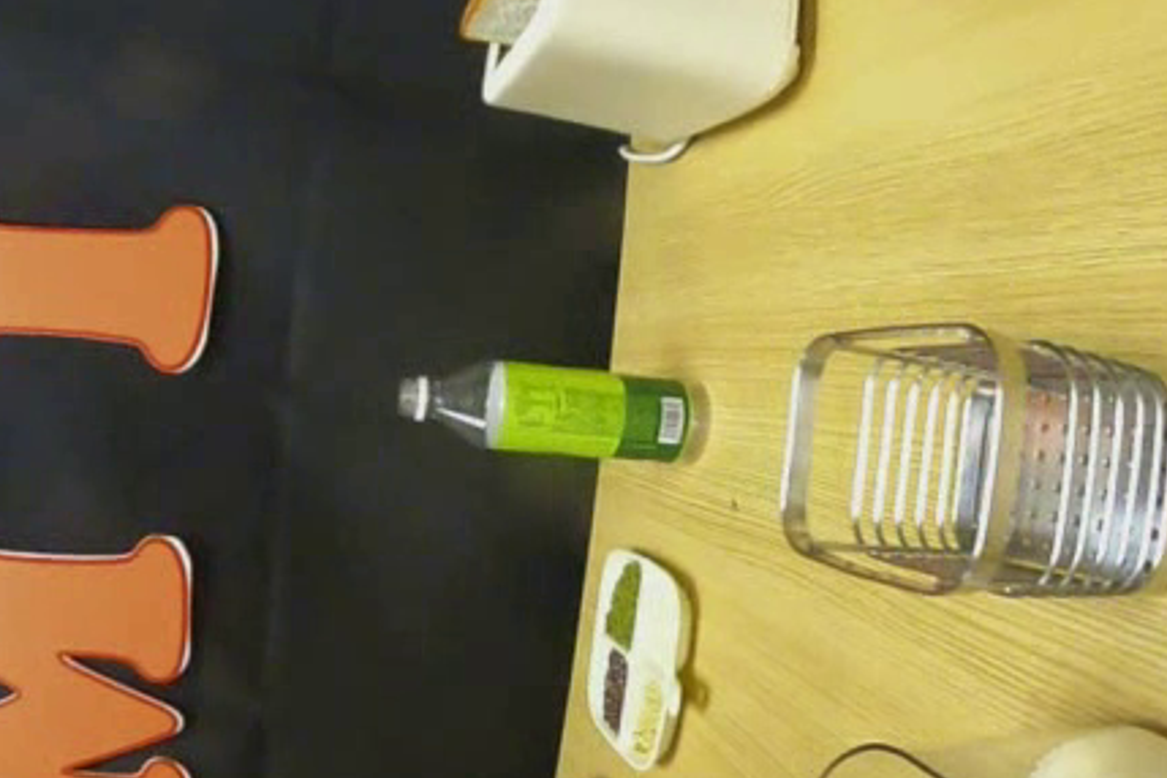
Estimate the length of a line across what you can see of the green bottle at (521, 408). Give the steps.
Actual size ≈ 19.4 cm
Endpoints: (401, 397), (691, 425)
Size in pixels = √((691 − 401)² + (425 − 397)²) = 291 px
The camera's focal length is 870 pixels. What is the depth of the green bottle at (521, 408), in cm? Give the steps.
Depth = focal length × actual size ÷ size in pixels = 870 × 19.4 ÷ 291 = 58.0 cm
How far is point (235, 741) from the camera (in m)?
0.83
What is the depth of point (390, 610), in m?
0.84
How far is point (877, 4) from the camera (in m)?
0.35
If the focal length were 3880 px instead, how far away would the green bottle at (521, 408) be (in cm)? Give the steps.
Depth = focal length × actual size ÷ size in pixels = 3880 × 19.4 ÷ 291 = 258.7 cm
